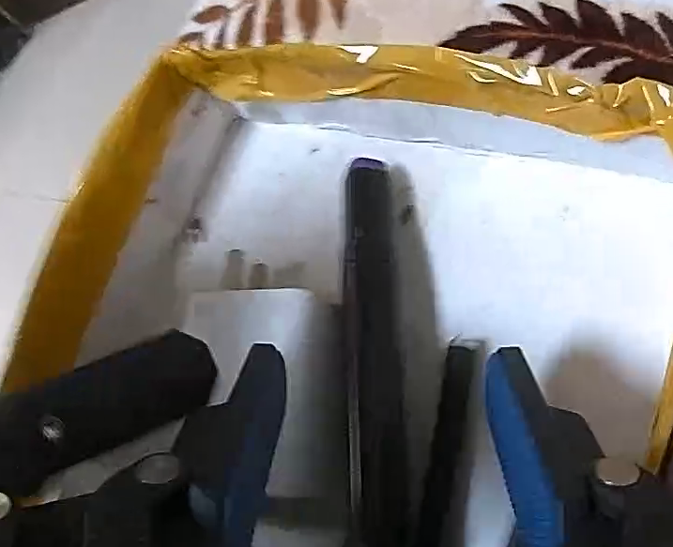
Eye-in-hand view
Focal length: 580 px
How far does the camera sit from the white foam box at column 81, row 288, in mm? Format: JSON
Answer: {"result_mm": 197}
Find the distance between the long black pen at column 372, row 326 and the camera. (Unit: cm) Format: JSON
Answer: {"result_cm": 15}
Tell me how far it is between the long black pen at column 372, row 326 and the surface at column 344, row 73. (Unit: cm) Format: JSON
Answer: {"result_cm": 7}
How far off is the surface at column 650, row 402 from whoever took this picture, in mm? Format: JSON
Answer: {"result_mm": 122}
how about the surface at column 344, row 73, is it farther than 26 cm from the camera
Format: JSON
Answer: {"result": false}
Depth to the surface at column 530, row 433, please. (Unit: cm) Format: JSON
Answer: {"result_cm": 9}
